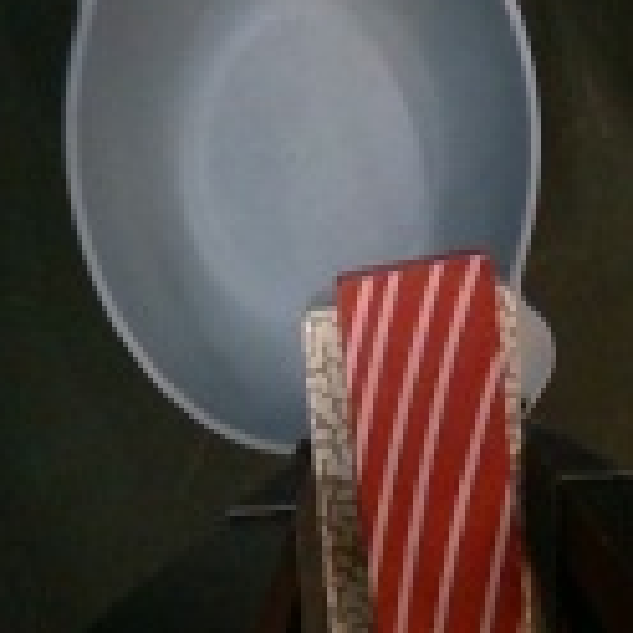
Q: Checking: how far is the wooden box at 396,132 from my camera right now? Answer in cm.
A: I can't spot any wooden box.
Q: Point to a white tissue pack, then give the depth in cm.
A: I don't see a white tissue pack.
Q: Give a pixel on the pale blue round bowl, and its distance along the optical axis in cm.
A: 298,119, 23.4 centimeters
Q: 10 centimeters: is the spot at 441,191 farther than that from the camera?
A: yep
